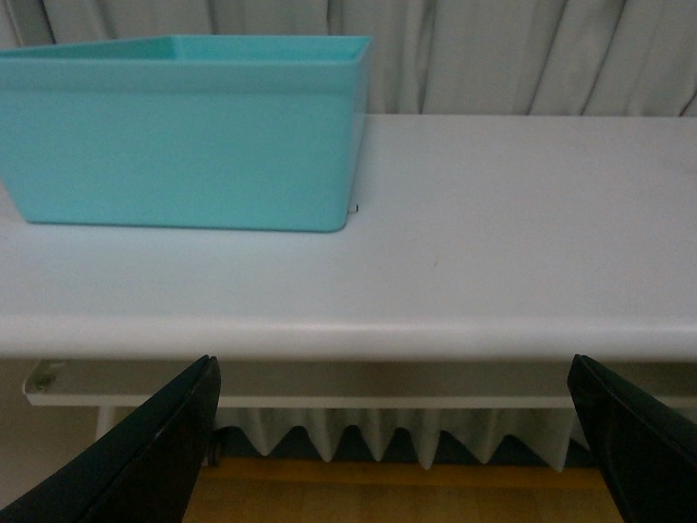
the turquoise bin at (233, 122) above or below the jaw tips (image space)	above
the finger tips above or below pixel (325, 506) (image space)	above
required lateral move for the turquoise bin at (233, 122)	left
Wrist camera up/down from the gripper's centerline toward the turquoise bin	up
